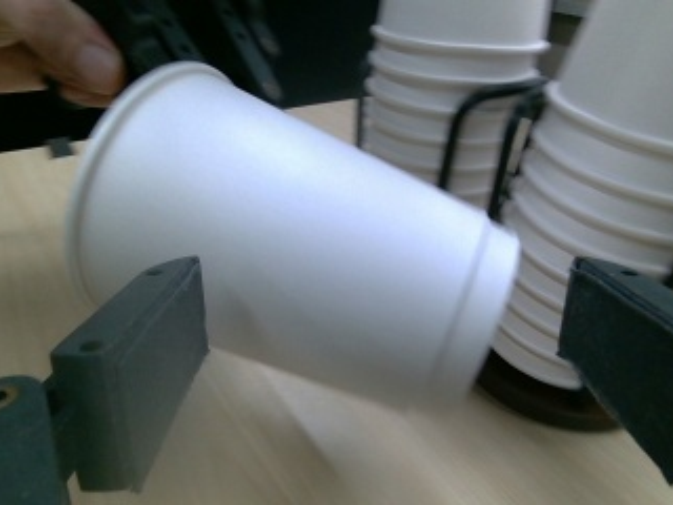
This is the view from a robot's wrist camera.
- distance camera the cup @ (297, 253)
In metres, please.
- The depth is 0.121 metres.
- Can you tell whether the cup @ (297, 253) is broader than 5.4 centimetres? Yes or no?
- yes
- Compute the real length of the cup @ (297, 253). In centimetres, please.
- It's 11.9 centimetres long.
